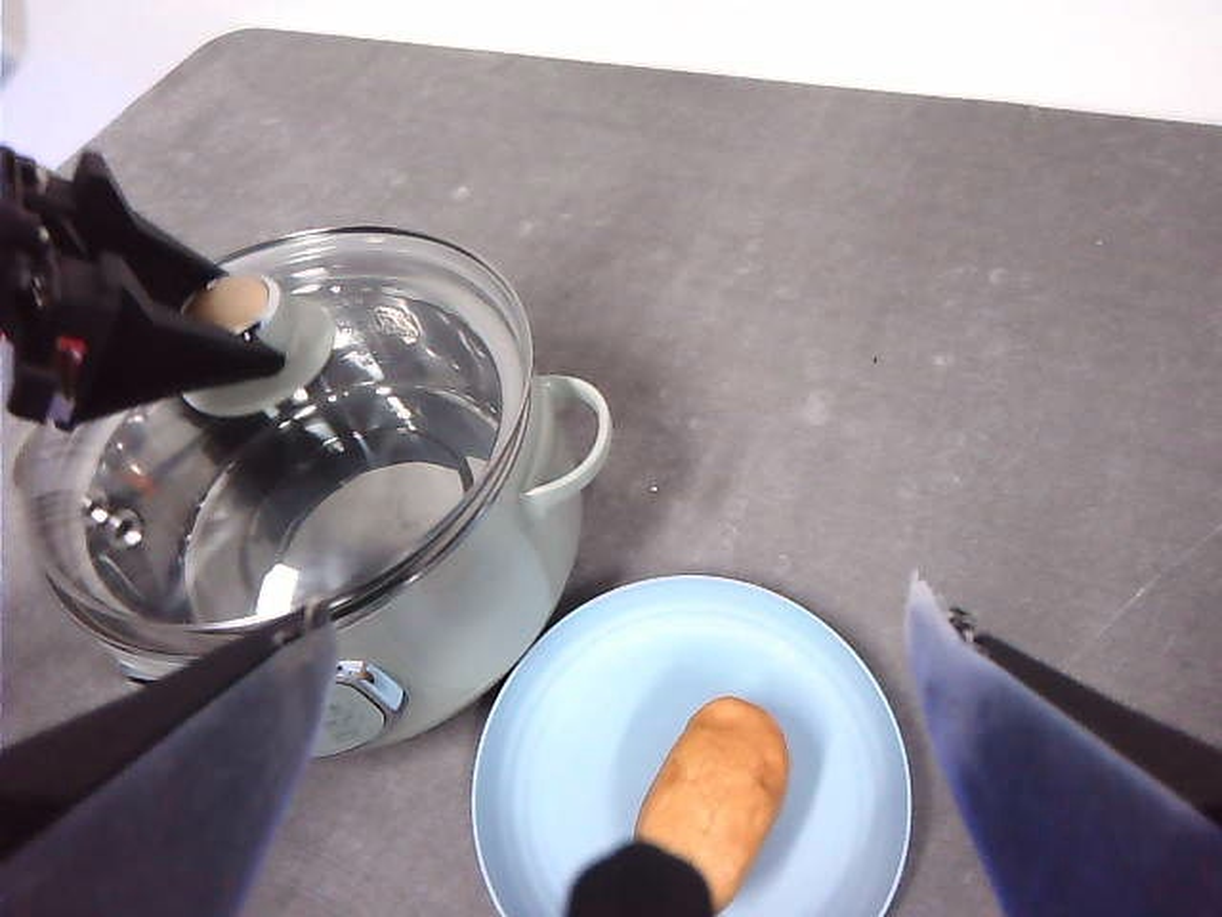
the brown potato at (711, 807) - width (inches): 2
